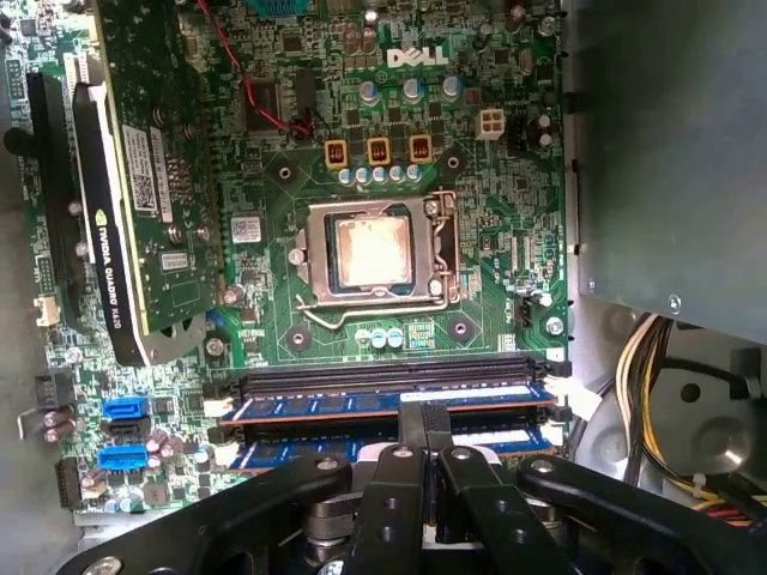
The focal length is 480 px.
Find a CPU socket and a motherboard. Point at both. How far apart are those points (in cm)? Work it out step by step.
CPU socket: pixel (368, 254), depth ≈ 21.1 cm
Motherboard: pixel (315, 185), depth ≈ 21.1 cm
Offset across the image ≈ 3.9 cm
Depth offset = 21.1 - 21.1 = 0.0 cm
Distance = √(offset across the image² + depth offset²) = √(3.9² + 0.0²) = 3.9 cm
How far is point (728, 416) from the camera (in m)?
0.234
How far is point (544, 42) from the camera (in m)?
0.205
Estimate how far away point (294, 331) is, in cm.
21.9
